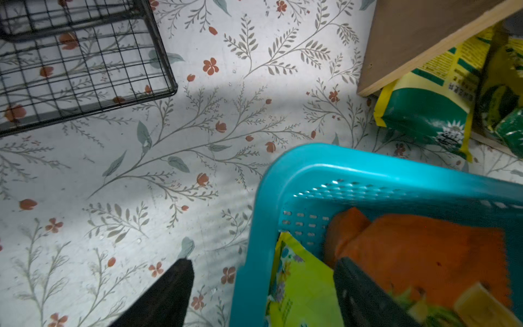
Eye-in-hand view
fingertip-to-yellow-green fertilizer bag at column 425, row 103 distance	22.7 cm
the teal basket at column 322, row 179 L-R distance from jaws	3.8 cm to the right
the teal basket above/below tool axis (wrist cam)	2.8 cm up
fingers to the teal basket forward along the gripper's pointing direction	3.5 cm
